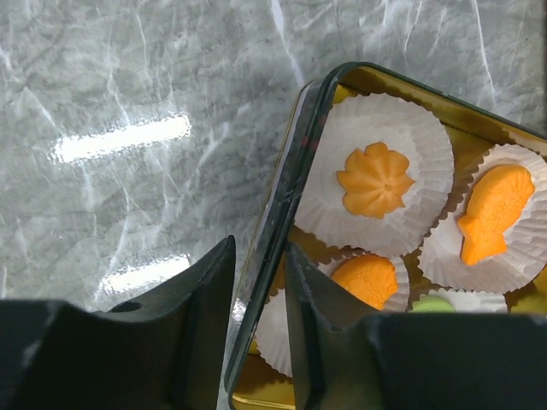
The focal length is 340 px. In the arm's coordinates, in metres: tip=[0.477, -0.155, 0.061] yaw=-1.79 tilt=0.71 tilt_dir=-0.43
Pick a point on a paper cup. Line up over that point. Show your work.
Paper cup: at (361, 121)
Going straight down, the gripper lands at: (259, 246)
Error right in the image ~ 0.058 m
Error up in the image ~ 0.057 m
Image right, in the arm's axes = (cos(yaw), sin(yaw)) = (cos(-1.79), sin(-1.79)) = (-0.217, -0.976)
Image up, in the arm's axes = (-sin(yaw), cos(yaw)) = (0.976, -0.217)
Move = error right * image right + error up * image up = 0.058 * (-0.217, -0.976) + 0.057 * (0.976, -0.217) = (0.043, -0.069) m
Goal = tip + move = (0.477, -0.155) + (0.043, -0.069) = (0.520, -0.224) m
Distance to move = sqrt(0.043**2 + (-0.069)**2) = 0.081 m
Lined up before the move (within 0.02 m)? 0.081 >= 0.02, so no
